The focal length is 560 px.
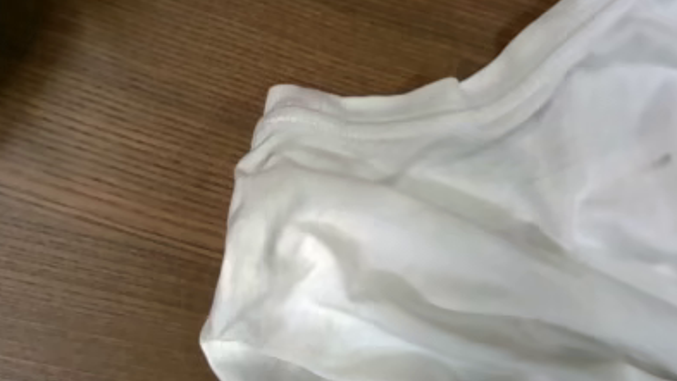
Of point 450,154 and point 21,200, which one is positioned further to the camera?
point 450,154

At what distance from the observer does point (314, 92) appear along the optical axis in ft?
0.674

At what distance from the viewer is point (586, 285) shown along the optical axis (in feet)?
0.773

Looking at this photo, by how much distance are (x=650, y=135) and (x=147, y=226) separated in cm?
19.8

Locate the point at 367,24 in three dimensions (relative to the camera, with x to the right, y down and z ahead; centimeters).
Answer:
(1.0, -6.0, 20.9)

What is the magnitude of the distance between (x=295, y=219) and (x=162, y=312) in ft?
0.195

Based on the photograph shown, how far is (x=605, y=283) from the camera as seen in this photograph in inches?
9.36

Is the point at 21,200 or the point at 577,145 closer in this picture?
the point at 21,200

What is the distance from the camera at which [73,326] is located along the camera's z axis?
189 millimetres

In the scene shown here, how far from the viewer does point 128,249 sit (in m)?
0.193

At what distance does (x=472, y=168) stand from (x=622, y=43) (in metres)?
0.077

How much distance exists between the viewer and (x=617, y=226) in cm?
23.7

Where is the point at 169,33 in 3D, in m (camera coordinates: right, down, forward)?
(-0.059, -0.055, 0.192)

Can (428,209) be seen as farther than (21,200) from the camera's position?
Yes

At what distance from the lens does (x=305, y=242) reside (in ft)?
0.666

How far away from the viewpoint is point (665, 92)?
0.776ft

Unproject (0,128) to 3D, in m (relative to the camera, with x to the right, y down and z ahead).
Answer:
(-0.116, -0.022, 0.180)

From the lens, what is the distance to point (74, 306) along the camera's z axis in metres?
0.189

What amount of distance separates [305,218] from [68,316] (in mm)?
93

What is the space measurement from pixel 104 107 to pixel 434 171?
12.3 centimetres
